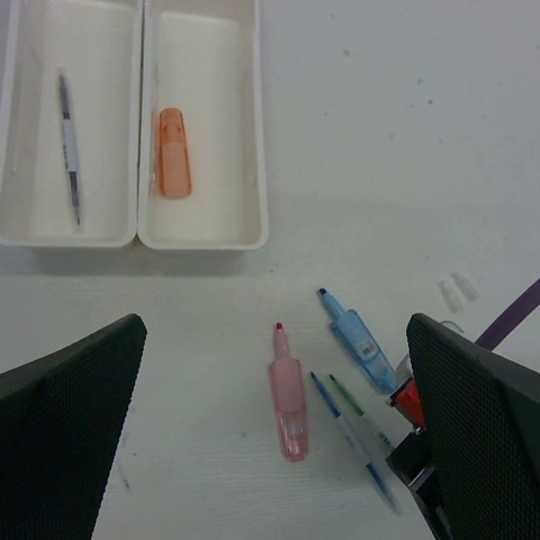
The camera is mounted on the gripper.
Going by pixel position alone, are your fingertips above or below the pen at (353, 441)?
above
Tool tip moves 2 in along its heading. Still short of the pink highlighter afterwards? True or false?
true
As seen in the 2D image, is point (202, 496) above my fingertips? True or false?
false
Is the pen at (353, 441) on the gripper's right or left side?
right
